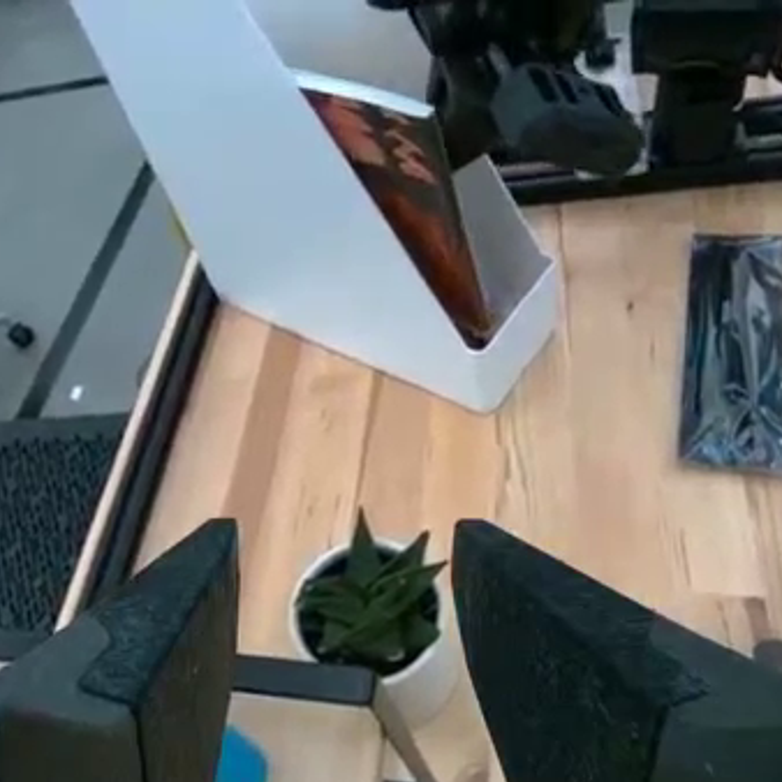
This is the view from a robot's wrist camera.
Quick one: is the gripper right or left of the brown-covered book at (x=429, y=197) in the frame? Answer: Left
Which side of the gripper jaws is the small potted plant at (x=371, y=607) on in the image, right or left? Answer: Right
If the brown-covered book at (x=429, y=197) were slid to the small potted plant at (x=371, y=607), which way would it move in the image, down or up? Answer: Down
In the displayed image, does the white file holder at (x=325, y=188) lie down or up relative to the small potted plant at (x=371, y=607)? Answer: Up
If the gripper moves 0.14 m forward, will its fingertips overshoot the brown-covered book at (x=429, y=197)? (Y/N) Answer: N
